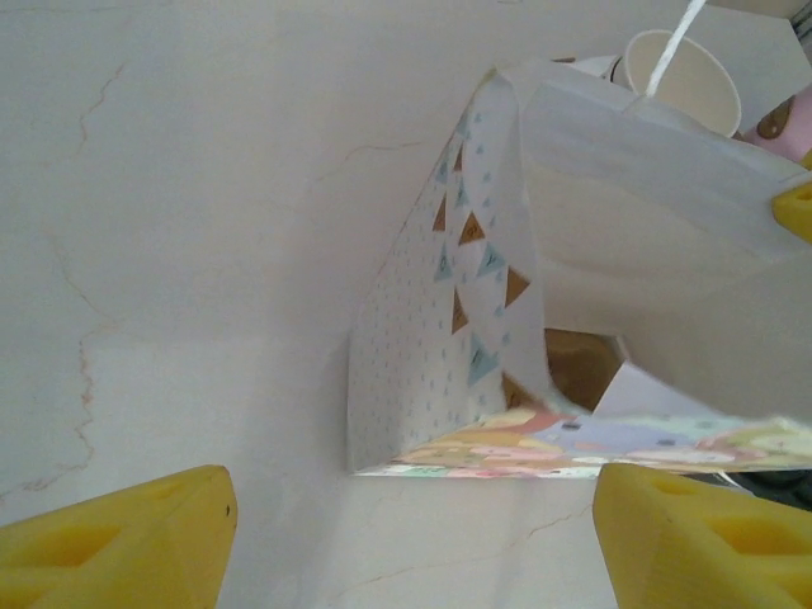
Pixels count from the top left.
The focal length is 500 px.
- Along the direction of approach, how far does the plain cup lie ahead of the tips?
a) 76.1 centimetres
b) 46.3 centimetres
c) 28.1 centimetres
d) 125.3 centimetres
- c
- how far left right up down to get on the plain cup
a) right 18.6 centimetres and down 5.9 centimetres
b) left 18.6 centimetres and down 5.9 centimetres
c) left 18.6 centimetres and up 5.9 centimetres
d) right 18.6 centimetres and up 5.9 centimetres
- d
